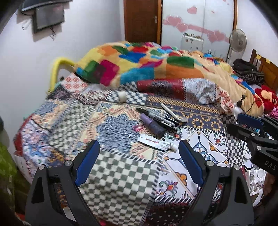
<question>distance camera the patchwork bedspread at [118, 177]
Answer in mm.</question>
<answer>About 203 mm.</answer>
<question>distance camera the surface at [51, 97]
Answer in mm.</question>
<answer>About 435 mm.</answer>
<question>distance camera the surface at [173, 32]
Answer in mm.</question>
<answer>About 1460 mm.</answer>
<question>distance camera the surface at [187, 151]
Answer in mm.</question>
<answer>About 89 mm.</answer>
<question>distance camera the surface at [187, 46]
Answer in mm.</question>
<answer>About 1315 mm.</answer>
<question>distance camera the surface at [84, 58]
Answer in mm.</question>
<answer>About 616 mm.</answer>
